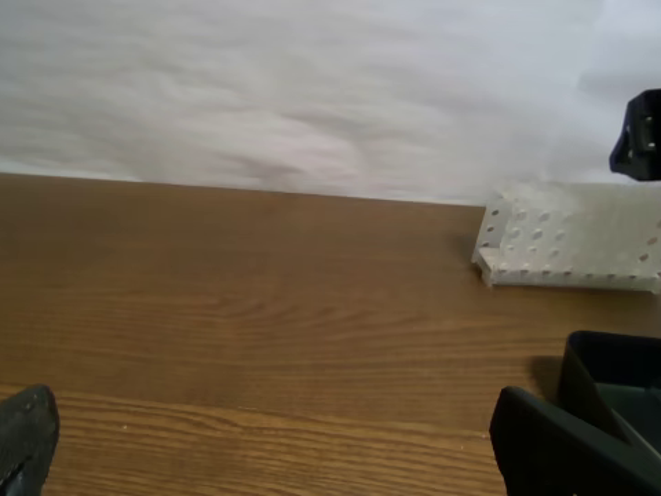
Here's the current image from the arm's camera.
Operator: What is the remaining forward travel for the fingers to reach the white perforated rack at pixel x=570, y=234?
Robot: 0.332 m.
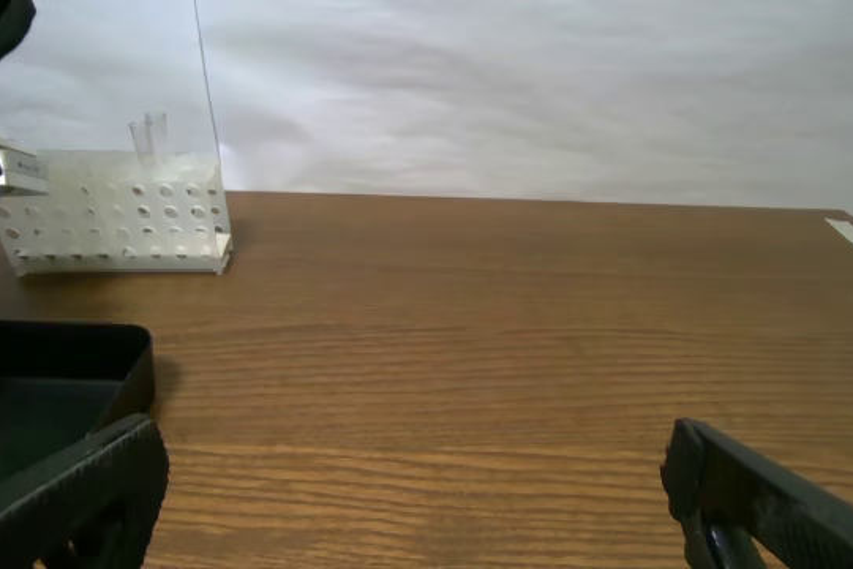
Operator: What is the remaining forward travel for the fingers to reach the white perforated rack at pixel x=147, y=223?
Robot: 0.334 m.
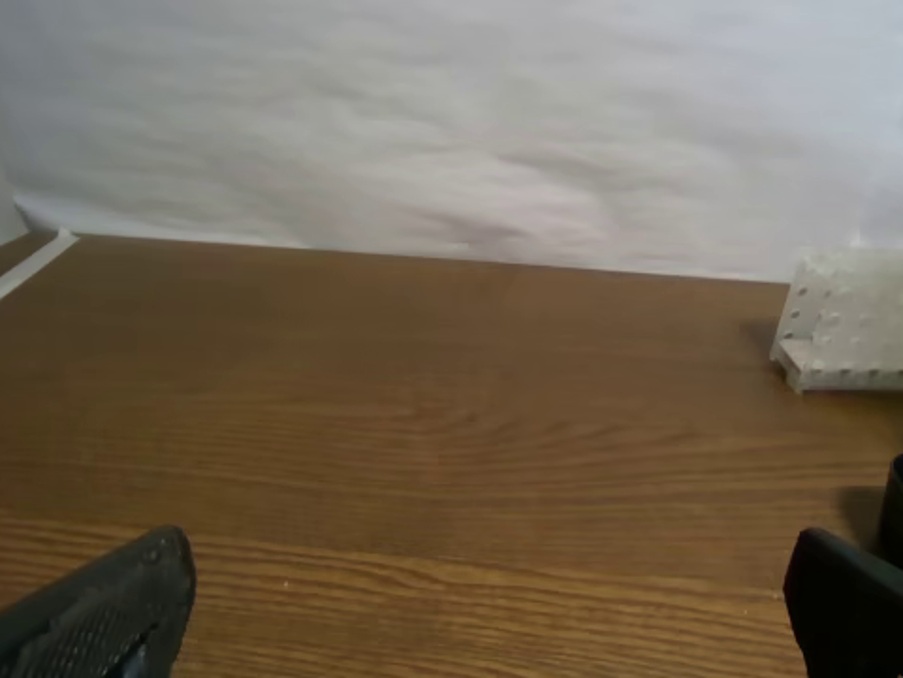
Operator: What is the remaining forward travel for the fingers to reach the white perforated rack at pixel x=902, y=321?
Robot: 0.332 m.
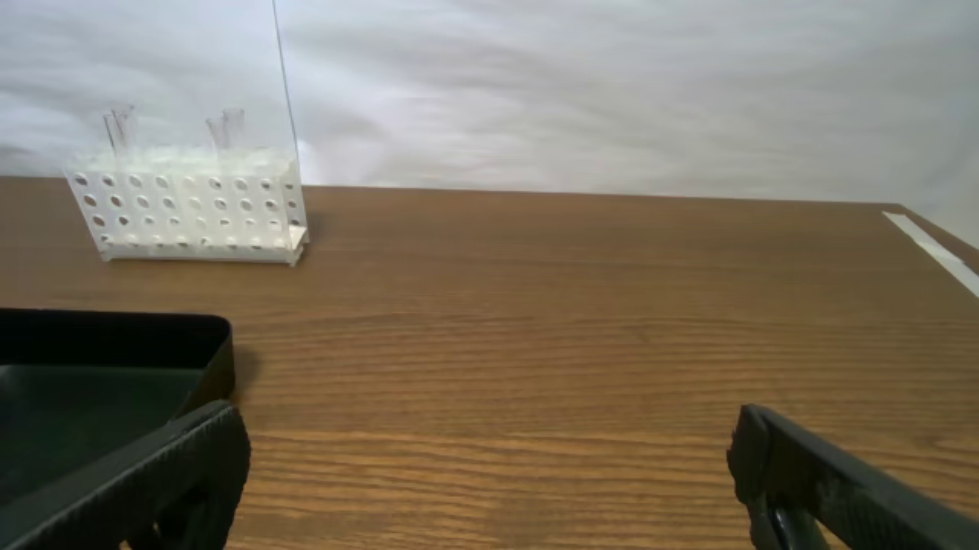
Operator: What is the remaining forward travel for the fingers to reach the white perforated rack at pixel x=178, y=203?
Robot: 0.330 m.
